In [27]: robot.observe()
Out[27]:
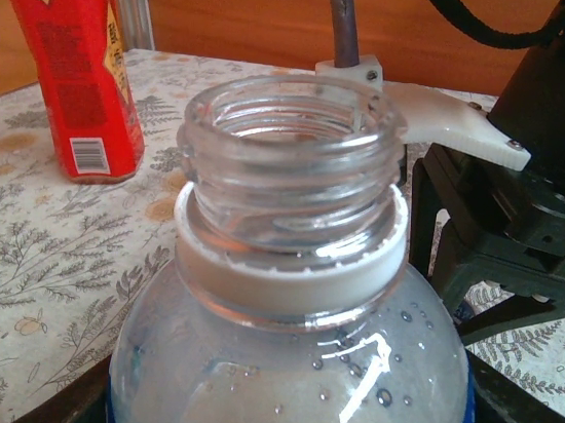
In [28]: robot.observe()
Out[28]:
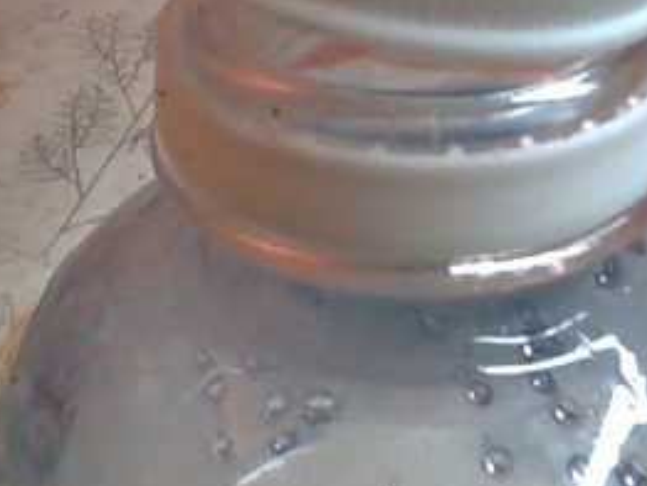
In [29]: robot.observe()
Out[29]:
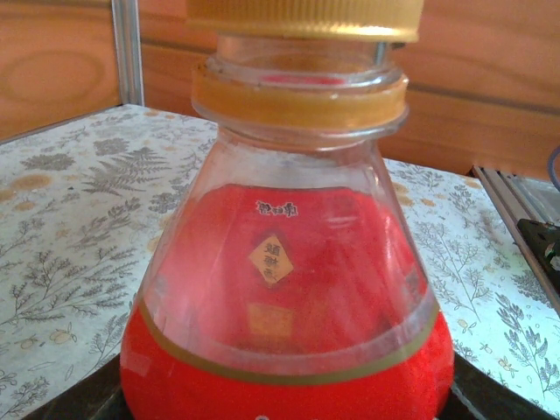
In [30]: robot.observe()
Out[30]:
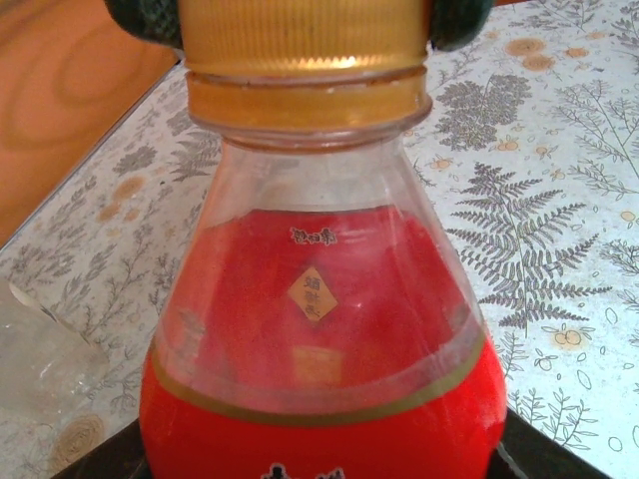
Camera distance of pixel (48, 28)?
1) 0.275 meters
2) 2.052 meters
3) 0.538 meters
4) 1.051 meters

3

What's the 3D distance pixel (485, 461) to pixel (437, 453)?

0.008 meters

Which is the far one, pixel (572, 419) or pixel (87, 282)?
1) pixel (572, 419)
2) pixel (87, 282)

2

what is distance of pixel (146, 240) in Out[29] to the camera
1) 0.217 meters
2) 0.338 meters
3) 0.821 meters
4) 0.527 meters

2

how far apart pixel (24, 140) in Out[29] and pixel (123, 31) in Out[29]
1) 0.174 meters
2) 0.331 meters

2

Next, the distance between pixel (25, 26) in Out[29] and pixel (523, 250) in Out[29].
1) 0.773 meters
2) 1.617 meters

1

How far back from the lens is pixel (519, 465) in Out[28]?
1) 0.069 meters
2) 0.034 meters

1

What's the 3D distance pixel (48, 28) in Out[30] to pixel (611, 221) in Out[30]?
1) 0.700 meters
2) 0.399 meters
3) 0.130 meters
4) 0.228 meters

1

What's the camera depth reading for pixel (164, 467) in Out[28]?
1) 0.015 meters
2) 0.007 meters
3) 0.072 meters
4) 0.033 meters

3

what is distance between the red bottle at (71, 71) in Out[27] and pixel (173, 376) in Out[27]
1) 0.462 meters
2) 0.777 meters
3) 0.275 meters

3

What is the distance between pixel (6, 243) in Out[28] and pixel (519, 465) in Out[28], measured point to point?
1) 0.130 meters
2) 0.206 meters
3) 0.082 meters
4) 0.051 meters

2

